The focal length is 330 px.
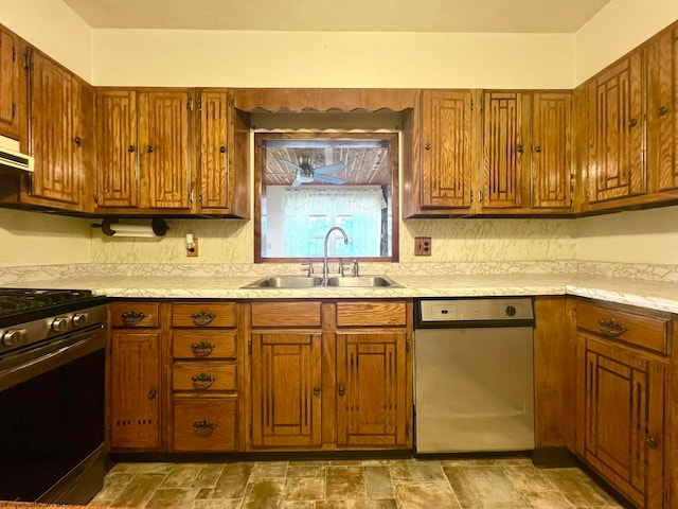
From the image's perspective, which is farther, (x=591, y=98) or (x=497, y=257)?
(x=497, y=257)

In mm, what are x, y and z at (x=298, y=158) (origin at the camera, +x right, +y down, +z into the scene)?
(-308, -724, 2490)

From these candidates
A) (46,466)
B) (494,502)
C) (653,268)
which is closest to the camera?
(46,466)

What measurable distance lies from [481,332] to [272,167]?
5.78ft

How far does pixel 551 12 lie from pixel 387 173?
135 cm

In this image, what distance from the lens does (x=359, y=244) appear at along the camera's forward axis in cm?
238

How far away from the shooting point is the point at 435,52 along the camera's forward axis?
216 cm

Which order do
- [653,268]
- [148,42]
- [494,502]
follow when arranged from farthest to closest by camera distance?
1. [148,42]
2. [653,268]
3. [494,502]

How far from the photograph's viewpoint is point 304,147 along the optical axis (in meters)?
2.38

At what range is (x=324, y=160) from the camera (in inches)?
103

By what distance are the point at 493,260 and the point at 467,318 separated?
81cm

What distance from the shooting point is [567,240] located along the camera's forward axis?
2281 mm

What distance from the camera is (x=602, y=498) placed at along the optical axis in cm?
147

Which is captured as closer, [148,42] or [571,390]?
[571,390]

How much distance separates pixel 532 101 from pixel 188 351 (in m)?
2.39

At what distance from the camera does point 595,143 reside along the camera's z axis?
5.96ft

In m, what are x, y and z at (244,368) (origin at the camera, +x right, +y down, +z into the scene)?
(-0.48, 0.57, 1.66)

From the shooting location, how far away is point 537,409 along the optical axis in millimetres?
1681

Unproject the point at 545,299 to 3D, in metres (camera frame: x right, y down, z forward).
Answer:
(1.05, 0.23, 1.68)

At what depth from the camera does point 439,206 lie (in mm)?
1962

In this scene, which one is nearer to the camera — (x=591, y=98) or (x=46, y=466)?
(x=46, y=466)

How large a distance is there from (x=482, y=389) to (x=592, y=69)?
6.73 feet

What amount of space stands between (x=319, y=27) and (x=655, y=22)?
5.93ft
